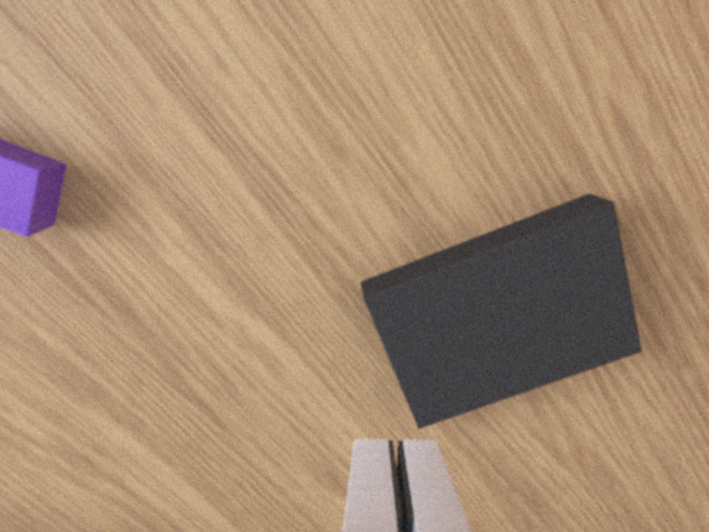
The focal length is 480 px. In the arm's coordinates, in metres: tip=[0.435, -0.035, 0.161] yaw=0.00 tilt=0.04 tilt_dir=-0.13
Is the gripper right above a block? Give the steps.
Block: pixel (4, 182)
Going straight down, the gripper lands at: (359, 267)
Gap right in the picture ~ -0.136 m
Gap up in the picture ~ 0.040 m
Picture right, in the arm's axes = (cos(yaw), sin(yaw)) = (cos(0.00), sin(0.00)) = (1.000, 0.000)
Picture up, in the arm's axes = (-sin(yaw), cos(yaw)) = (0.000, 1.000)
Move = gap right * picture right + gap up * picture up = -0.136 * (1.000, 0.000) + 0.040 * (0.000, 1.000) = (-0.136, 0.040) m
New position = tip + move = (0.435, -0.035) + (-0.136, 0.040) = (0.299, 0.005) m
Distance to move = sqrt((-0.136)**2 + 0.040**2) = 0.142 m
Lined up (within 0.02 m)? 0.142 >= 0.02, so no
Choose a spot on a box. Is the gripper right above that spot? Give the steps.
Box: pixel (506, 311)
Going straight down, the gripper lands at: (359, 267)
Gap right in the picture ~ 0.064 m
Gap up in the picture ~ -0.012 m
Picture right, in the arm's axes = (cos(yaw), sin(yaw)) = (cos(0.00), sin(0.00)) = (1.000, 0.000)
Picture up, in the arm's axes = (-sin(yaw), cos(yaw)) = (0.000, 1.000)
Move = gap right * picture right + gap up * picture up = 0.064 * (1.000, 0.000) + (-0.012) * (0.000, 1.000) = (0.064, -0.012) m
New position = tip + move = (0.435, -0.035) + (0.064, -0.012) = (0.499, -0.047) m
Distance to move = sqrt(0.064**2 + (-0.012)**2) = 0.065 m
Lined up (within 0.02 m)? 0.065 >= 0.02, so no
